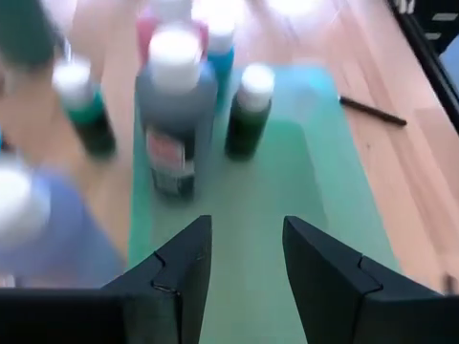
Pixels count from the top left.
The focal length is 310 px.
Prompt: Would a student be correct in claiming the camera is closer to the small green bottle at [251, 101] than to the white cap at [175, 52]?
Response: No

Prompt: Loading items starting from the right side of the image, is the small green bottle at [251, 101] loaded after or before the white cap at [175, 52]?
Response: Before

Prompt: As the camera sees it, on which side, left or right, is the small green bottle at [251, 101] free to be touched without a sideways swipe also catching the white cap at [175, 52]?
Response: Right

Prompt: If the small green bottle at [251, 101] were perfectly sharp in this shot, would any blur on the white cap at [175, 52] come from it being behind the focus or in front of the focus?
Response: In front of the focus

